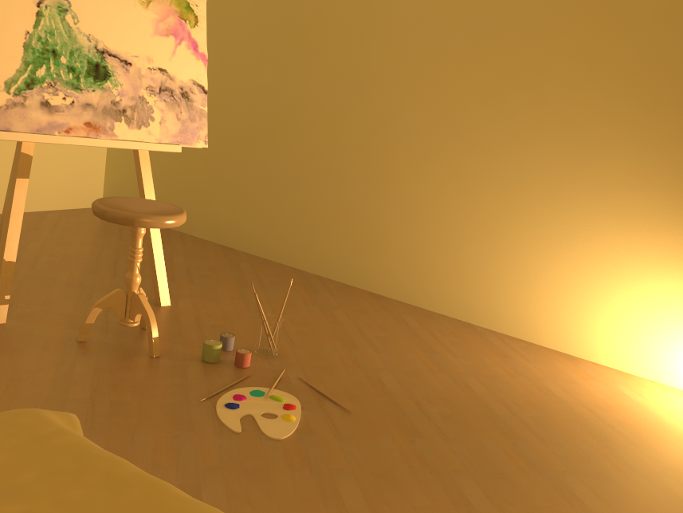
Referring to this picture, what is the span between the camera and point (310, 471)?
2.08 m

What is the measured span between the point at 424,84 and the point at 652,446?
2144 millimetres

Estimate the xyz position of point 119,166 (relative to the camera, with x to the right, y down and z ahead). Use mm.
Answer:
(-1572, -638, 5031)

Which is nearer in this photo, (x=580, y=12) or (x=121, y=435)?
(x=121, y=435)

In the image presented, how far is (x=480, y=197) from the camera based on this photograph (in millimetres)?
3745

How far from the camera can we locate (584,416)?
9.34 ft

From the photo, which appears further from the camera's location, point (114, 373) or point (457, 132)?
point (457, 132)

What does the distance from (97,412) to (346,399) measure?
2.90ft

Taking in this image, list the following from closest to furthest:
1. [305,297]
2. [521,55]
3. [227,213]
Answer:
[521,55] < [305,297] < [227,213]

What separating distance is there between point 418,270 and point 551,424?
1429 millimetres

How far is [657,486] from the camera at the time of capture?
2.36 metres

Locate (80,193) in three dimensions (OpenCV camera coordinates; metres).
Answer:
(-1.83, -0.44, 4.97)

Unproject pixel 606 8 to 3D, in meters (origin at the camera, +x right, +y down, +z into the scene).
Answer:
(1.25, -1.16, 3.34)

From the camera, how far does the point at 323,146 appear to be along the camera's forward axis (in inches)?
165

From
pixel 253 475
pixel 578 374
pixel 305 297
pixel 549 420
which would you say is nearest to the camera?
pixel 253 475

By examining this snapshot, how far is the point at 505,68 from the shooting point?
3.61 metres

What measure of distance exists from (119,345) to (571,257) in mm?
2197

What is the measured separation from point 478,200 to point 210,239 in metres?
1.87

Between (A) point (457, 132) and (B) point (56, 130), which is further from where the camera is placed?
(A) point (457, 132)

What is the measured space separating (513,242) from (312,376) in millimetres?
1461

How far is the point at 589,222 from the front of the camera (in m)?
3.49

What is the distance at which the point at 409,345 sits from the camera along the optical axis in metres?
3.32

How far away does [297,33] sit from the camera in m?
4.19
